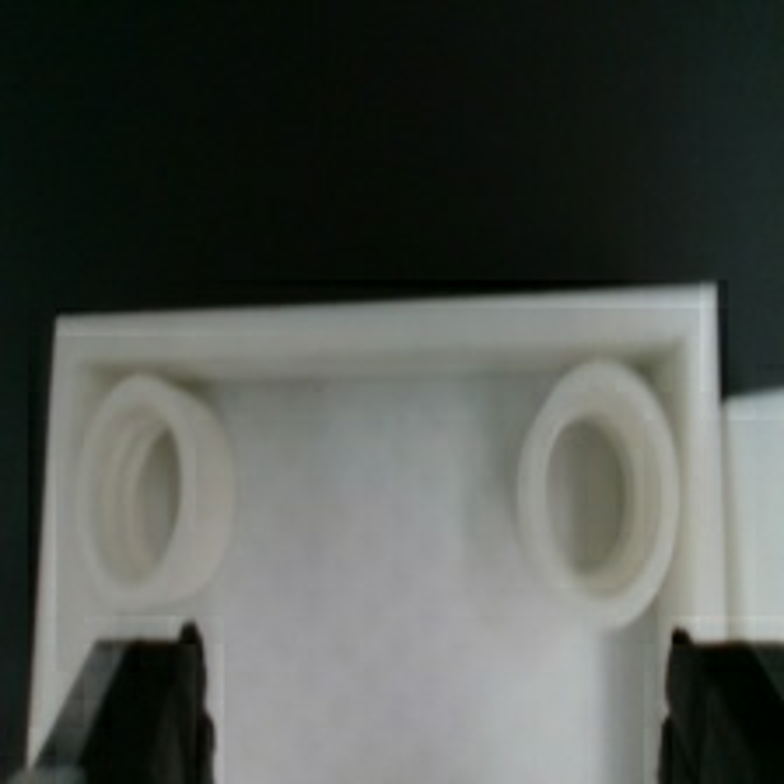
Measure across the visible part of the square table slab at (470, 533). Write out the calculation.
Real size ≈ 16.4 cm
Opposite edges: (43, 533), (722, 533)
Size in pixels = 722 - 43 = 679 px
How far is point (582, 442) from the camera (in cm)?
15.1
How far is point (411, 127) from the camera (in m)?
0.168
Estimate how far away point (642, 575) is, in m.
0.123
